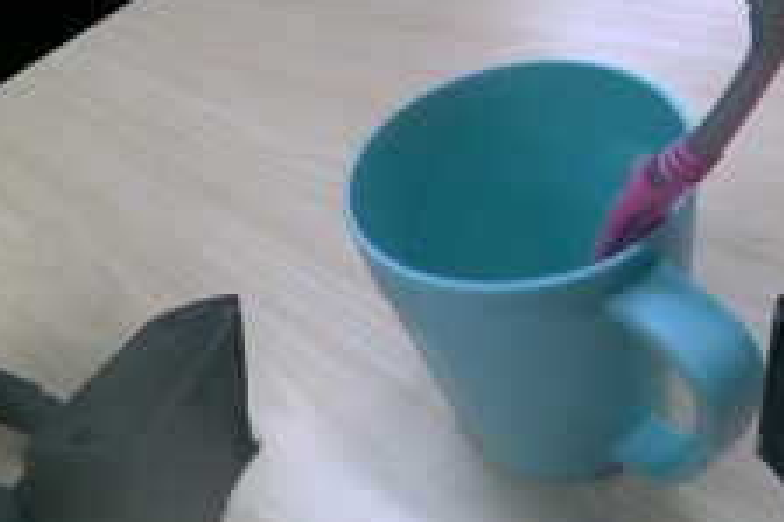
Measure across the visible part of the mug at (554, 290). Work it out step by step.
Actual size ≈ 12.1 cm
Edges: (486, 72), (611, 470)
Size in pixels = √((611 − 486)² + (470 − 72)²) = 417 px
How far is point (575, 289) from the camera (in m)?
0.158
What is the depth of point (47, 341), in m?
0.339
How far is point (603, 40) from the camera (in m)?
0.400
